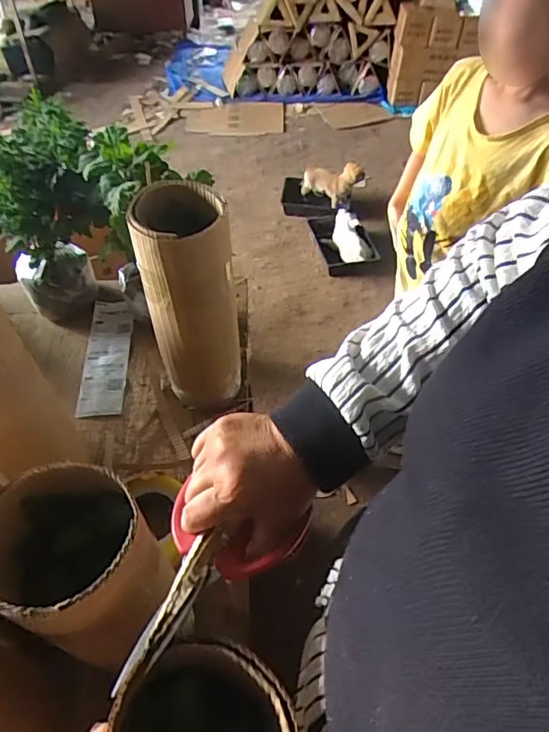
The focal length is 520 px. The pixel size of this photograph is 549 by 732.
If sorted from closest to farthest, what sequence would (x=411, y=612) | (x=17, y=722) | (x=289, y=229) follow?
(x=411, y=612), (x=17, y=722), (x=289, y=229)

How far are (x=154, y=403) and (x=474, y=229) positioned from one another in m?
0.601

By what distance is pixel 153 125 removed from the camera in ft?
8.284

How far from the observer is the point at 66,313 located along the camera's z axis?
0.934 meters

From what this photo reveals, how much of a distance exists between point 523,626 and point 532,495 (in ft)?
0.148

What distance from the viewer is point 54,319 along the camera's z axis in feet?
3.098

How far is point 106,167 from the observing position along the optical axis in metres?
0.696

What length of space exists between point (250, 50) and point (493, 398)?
2810 millimetres

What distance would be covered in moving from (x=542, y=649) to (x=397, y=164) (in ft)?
8.272

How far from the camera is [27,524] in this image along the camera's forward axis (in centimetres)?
44.1

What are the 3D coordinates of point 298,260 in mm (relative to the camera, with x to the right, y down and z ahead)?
(99, -425, 2102)

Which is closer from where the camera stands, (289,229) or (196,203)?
(196,203)

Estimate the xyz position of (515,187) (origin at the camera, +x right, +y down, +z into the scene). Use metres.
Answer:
(0.396, -0.292, 0.853)

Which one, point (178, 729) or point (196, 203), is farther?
point (196, 203)

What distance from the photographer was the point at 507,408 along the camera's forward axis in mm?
214

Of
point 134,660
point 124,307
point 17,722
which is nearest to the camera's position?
point 134,660

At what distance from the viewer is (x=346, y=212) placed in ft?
6.827

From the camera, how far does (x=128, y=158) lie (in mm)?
730

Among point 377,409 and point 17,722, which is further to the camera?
point 17,722

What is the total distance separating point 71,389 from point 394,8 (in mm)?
2286

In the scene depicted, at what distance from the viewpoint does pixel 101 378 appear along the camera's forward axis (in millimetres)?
874

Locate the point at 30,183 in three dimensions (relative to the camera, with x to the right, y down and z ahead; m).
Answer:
(-0.348, -0.261, 0.742)

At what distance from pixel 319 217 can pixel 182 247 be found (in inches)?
69.52
